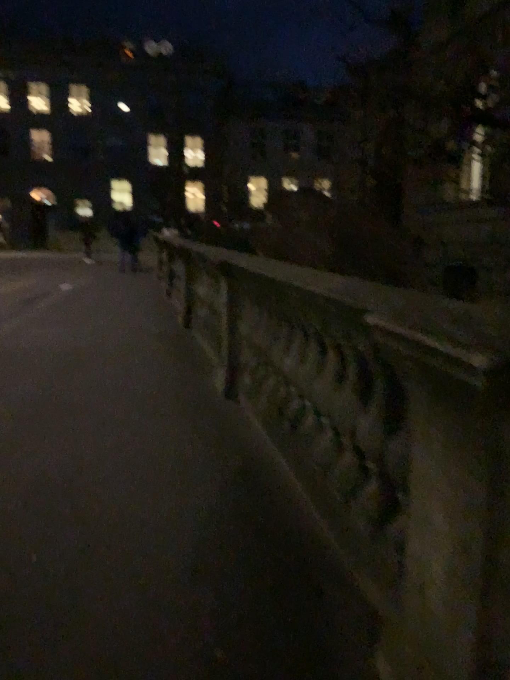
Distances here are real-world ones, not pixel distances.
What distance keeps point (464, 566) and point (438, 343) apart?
1.71ft

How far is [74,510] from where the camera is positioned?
106 inches

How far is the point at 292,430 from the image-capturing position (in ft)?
10.4

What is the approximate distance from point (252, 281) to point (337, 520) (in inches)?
72.6

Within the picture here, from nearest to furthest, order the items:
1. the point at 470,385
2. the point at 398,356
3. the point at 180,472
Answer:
1. the point at 470,385
2. the point at 398,356
3. the point at 180,472

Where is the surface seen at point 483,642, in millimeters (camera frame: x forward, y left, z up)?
(1250, -504, -681)

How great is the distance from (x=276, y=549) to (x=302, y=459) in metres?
0.64

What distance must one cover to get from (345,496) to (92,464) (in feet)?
5.04

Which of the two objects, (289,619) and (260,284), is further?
(260,284)

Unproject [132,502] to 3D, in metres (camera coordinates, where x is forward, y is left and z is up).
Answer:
(2.77, 0.59, -0.82)

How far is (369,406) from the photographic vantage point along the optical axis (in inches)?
88.7

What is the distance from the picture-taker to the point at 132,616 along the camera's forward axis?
6.40 feet

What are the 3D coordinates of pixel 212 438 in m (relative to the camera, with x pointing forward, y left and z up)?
(3.60, 0.26, -0.67)

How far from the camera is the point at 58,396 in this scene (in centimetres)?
454

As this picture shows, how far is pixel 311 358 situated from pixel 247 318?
1278 mm

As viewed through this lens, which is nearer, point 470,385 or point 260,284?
point 470,385

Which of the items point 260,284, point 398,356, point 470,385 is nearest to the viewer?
point 470,385

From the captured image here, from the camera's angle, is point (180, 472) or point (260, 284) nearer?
point (180, 472)

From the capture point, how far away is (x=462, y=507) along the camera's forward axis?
130cm

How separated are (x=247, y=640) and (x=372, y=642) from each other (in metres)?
0.40

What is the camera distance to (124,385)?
15.8 ft

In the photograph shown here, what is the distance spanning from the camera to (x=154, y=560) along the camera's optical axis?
7.48 feet

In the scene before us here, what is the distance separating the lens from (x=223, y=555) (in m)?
2.31
